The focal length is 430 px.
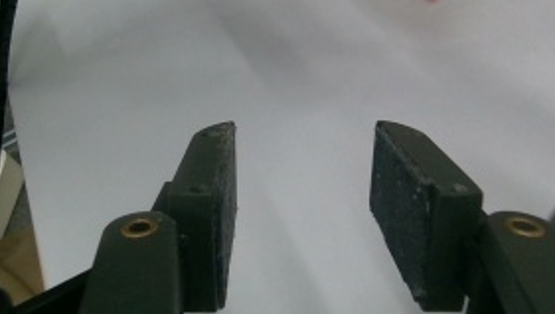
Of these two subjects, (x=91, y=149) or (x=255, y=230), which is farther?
(x=91, y=149)

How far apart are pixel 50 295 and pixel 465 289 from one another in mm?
68

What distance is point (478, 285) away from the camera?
0.07 metres

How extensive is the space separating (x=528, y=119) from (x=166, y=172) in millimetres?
186

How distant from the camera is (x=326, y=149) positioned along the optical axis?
0.732 ft

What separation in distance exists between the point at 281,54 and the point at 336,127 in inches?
2.64

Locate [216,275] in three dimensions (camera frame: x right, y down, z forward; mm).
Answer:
(-11, 21, 79)

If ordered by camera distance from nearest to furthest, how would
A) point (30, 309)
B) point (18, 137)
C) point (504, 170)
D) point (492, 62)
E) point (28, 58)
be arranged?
1. point (30, 309)
2. point (504, 170)
3. point (492, 62)
4. point (18, 137)
5. point (28, 58)

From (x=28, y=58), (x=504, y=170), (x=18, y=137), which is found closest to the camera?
(x=504, y=170)

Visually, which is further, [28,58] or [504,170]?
[28,58]

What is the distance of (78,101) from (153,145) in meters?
0.08

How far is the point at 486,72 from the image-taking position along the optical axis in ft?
0.74

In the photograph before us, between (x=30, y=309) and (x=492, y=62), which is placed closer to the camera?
(x=30, y=309)

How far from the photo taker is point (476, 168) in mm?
200

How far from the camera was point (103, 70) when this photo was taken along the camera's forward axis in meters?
0.29

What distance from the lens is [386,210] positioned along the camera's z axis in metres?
0.10

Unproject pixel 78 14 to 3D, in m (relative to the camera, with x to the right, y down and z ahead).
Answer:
(-0.160, -0.114, 0.335)

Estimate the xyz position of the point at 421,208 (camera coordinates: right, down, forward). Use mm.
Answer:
(26, 9, 78)

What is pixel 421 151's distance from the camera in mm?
89

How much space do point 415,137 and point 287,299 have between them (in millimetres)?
116

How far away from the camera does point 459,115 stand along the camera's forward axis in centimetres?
21.7

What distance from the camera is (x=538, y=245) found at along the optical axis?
0.217 ft

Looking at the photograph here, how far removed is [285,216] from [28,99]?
8.28 inches
